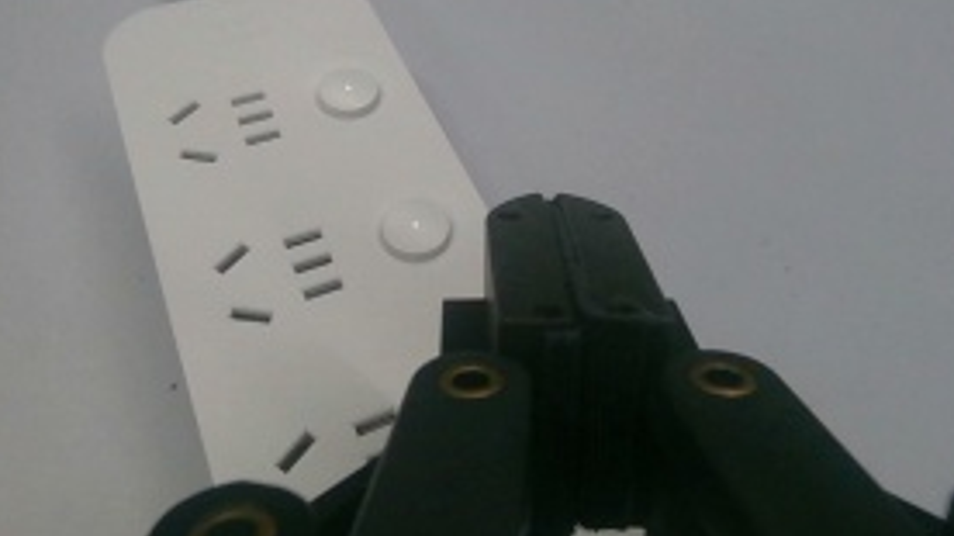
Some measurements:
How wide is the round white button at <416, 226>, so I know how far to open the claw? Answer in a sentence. Edge to edge, the round white button at <416, 226> spans 1.4 centimetres.
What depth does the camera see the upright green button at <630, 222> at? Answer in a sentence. I don't see an upright green button.
